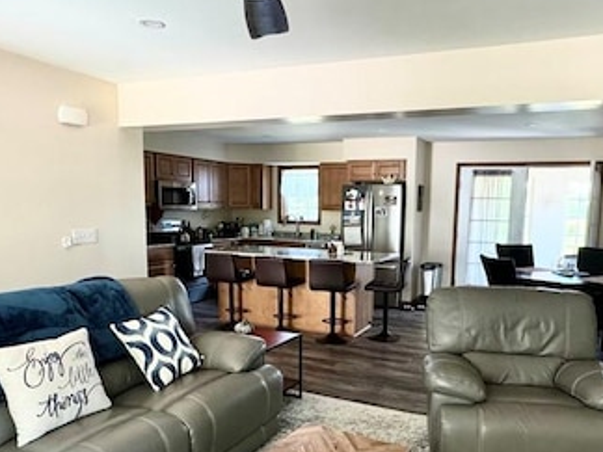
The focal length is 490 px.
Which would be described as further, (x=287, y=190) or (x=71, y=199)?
(x=287, y=190)

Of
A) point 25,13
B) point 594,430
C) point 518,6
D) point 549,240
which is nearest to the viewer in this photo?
point 594,430

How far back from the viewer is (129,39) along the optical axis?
11.1 feet

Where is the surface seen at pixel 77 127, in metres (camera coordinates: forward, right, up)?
(4.23, -1.75, 0.75)

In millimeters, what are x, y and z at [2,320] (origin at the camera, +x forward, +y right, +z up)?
(2312, -1315, -442)

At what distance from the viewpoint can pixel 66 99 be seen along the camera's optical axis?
415cm

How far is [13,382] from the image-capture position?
2100mm

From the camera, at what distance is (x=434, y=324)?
2.86 metres

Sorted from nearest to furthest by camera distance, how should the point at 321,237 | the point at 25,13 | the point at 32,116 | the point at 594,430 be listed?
the point at 594,430 → the point at 25,13 → the point at 32,116 → the point at 321,237

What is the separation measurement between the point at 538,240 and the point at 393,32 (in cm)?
498

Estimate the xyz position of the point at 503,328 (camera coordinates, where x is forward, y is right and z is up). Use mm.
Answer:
(2791, 1225, -623)

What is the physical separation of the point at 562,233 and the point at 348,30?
5.15 meters

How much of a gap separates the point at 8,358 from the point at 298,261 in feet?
11.3

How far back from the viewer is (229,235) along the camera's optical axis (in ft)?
27.4

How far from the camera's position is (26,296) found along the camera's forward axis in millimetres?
2530

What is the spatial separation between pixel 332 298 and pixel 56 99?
2.90 metres

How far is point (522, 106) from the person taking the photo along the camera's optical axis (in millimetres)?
3107

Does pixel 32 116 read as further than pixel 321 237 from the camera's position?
No

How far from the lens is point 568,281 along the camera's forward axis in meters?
4.48

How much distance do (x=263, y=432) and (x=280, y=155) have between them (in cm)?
599

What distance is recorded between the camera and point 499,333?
279cm

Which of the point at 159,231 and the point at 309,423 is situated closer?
the point at 309,423

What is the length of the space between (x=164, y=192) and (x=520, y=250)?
185 inches
